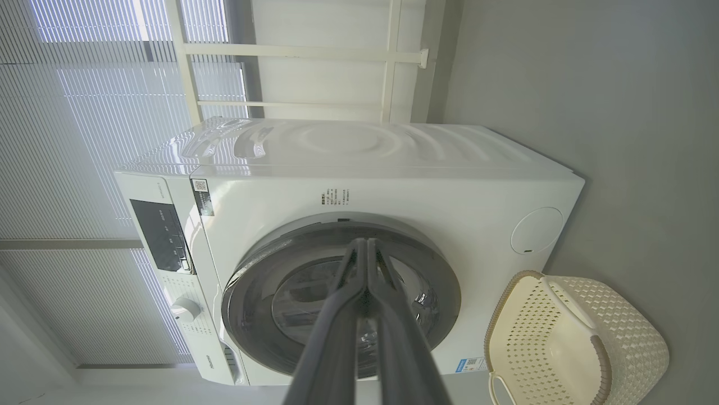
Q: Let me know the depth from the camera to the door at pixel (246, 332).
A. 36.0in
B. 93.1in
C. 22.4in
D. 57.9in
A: C.
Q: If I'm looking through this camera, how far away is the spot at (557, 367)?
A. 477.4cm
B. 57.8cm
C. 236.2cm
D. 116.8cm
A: B.
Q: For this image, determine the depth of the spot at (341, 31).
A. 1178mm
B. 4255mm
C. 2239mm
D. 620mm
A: A.
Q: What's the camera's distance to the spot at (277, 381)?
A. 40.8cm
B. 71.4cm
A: B.
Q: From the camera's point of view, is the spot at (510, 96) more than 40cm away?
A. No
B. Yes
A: B.
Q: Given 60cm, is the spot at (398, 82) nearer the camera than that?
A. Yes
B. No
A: B.
